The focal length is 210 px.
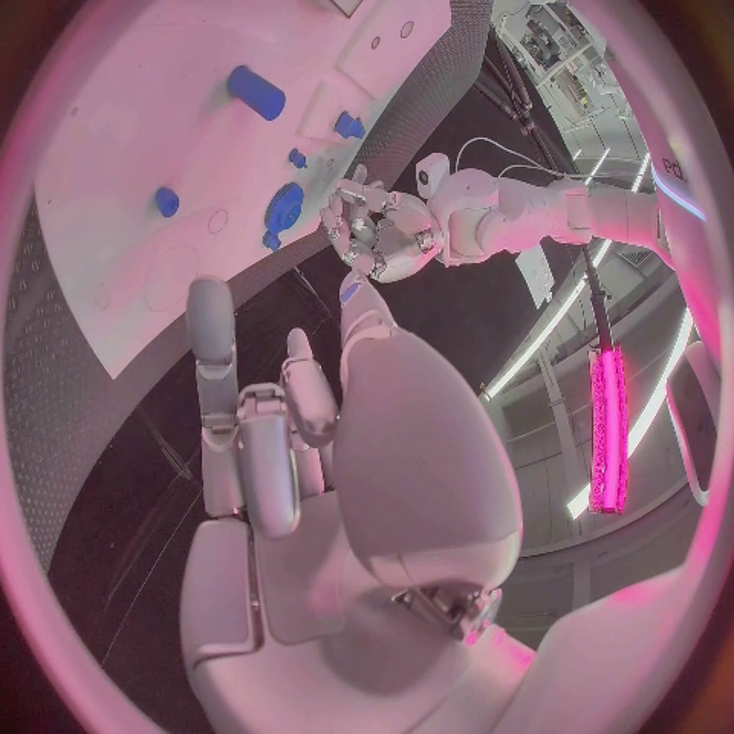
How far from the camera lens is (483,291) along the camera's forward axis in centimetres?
94.3

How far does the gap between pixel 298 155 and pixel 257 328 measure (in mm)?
724

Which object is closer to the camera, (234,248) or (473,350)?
(234,248)

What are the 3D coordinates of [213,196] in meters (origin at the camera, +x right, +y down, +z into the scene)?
(-0.127, -0.118, 0.129)

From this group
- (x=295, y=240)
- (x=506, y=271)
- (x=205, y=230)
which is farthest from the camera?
(x=506, y=271)

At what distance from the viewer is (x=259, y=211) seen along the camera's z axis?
0.663ft

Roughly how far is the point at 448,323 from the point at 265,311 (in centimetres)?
89.7

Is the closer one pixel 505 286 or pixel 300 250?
pixel 300 250

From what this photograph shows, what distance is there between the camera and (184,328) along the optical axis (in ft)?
0.71

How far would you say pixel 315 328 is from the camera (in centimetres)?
97.8

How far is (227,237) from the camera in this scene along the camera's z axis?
7.21 inches

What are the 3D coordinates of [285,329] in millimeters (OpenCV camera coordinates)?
(-332, -130, 875)

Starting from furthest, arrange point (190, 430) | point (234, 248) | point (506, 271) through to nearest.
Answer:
point (506, 271) → point (190, 430) → point (234, 248)

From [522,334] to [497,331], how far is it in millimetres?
178

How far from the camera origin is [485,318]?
3.218 ft

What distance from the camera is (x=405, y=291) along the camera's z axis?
982 millimetres

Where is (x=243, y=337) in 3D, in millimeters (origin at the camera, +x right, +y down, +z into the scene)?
(-468, -93, 752)

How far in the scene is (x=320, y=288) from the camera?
3.225 feet

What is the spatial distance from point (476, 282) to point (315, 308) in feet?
2.73

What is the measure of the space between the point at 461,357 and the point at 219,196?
114.4 cm

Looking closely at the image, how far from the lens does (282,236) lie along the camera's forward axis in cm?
29.6

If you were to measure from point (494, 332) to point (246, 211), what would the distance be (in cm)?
118.7
